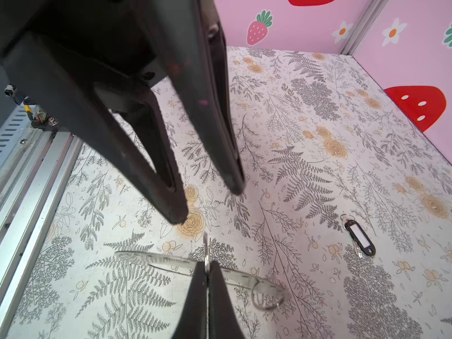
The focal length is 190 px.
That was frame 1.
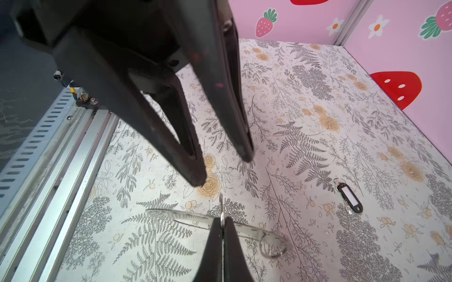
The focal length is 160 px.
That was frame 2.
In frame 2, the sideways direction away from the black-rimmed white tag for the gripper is left.
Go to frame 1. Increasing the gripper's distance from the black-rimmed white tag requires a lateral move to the left.
